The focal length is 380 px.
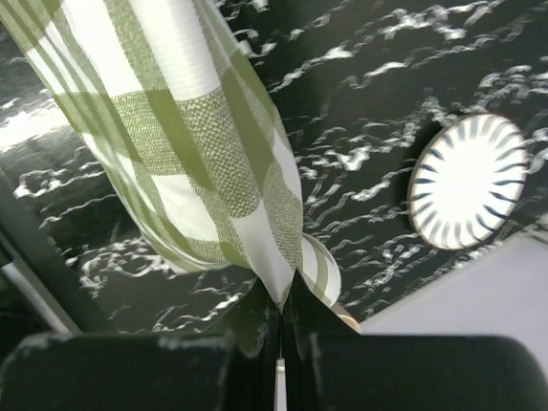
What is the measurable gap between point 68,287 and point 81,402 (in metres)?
0.44

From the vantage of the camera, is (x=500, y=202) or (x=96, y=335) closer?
(x=96, y=335)

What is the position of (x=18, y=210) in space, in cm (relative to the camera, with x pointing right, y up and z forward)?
(-24.8, -0.5, 36.8)

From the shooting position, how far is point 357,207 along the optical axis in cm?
49.6

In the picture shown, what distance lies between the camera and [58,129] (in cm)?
35.5

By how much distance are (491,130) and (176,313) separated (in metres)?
0.49

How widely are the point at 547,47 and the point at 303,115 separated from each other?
375 millimetres

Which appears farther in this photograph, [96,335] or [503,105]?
[503,105]

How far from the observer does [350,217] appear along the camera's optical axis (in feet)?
1.63

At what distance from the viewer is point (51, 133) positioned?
35.5 cm

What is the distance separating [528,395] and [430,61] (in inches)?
19.75

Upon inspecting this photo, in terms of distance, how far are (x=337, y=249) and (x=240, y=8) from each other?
31.2 cm

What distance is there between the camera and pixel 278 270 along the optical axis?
11.2 cm

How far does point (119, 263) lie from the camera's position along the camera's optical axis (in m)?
0.42

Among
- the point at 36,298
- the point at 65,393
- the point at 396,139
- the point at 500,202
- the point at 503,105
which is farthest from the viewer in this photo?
the point at 500,202

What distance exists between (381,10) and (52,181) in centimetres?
39.0

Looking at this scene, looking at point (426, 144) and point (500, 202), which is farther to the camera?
point (500, 202)

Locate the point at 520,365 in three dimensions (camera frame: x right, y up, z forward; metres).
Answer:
(0.022, -0.014, 0.031)

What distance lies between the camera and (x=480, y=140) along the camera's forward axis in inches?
20.34

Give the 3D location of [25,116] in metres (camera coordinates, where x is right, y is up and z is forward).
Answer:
(-0.224, 0.081, 0.344)

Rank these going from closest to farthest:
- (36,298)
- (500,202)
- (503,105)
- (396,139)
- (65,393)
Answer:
(65,393), (36,298), (396,139), (503,105), (500,202)

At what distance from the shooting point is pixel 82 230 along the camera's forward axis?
393 mm

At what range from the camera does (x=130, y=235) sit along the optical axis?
1.348ft
